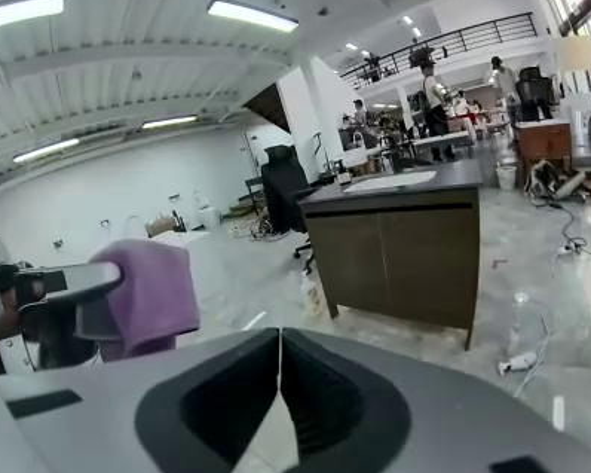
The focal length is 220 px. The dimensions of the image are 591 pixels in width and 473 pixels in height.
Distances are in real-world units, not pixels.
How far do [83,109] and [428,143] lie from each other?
5.295m

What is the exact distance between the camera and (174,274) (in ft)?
0.759

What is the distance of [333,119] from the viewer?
3.609 metres

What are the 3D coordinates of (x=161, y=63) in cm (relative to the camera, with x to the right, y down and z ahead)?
(-189.9, -246.4, 234.9)

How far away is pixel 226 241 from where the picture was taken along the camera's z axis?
12.775 feet

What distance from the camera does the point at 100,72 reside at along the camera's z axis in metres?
1.850

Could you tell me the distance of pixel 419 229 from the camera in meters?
0.827

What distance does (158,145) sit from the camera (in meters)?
4.708

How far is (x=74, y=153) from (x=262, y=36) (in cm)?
433.2

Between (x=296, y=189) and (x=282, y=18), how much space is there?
203.0 centimetres

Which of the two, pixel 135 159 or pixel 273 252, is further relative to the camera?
pixel 135 159

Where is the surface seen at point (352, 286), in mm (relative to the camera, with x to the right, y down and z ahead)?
(305, 266, 1175)

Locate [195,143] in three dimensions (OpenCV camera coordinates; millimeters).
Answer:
(-2663, -2468, 5331)

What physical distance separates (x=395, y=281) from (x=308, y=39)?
4074 mm

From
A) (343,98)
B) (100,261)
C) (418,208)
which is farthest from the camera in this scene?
(343,98)

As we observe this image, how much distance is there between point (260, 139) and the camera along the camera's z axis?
601.6 cm

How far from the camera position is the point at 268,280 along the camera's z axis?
6.936 feet

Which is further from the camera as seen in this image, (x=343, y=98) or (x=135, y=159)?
(x=343, y=98)

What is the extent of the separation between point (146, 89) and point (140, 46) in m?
1.338

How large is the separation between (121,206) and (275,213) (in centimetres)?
449.9

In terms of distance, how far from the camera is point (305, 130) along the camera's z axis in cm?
443.2

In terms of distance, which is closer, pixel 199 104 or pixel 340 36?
pixel 340 36

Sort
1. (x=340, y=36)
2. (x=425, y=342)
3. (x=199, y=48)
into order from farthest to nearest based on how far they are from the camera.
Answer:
(x=340, y=36), (x=199, y=48), (x=425, y=342)
